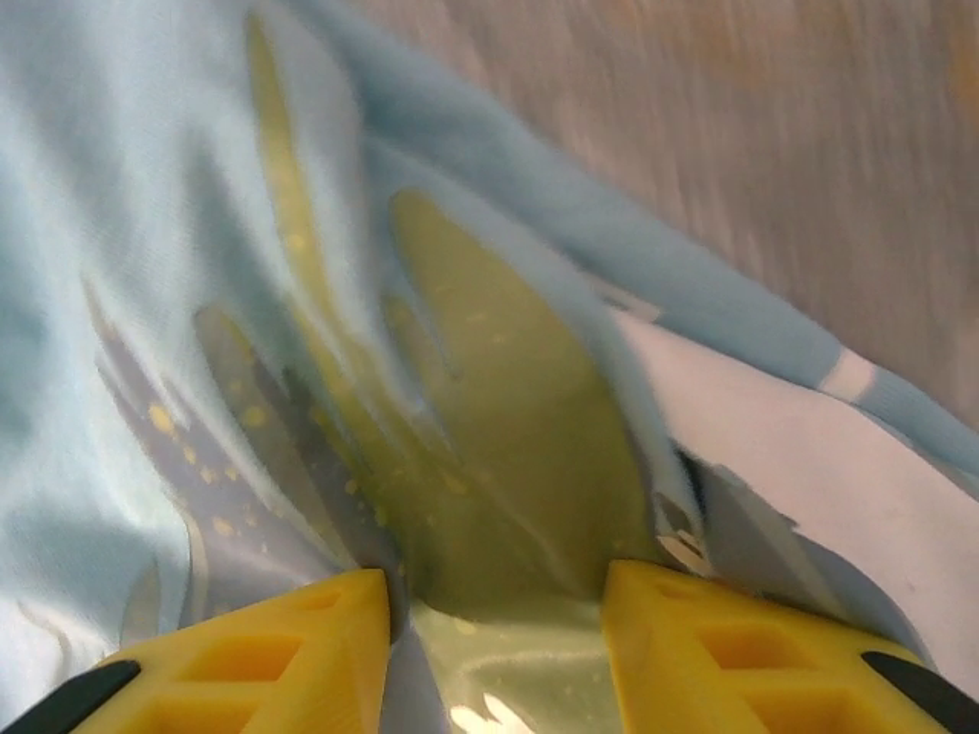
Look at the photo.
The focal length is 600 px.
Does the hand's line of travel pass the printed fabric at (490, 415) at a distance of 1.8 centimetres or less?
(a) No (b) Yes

(a)

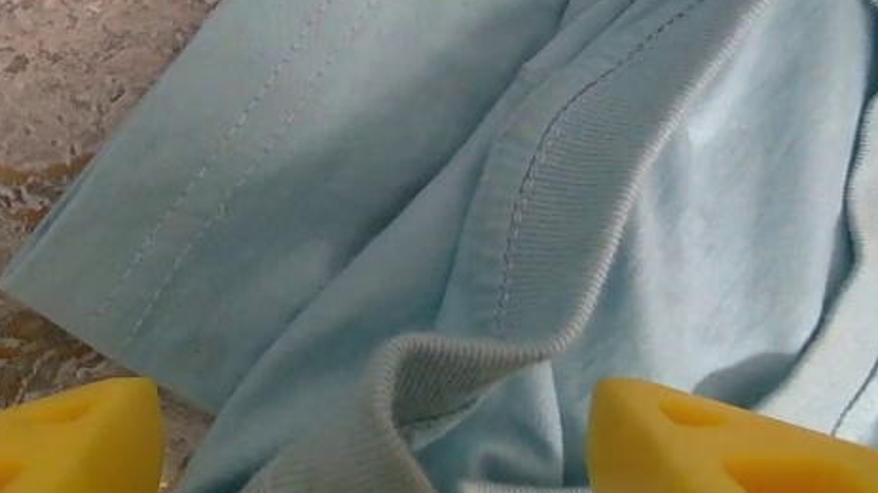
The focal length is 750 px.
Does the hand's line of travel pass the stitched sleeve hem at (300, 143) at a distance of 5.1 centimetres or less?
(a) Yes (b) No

(a)

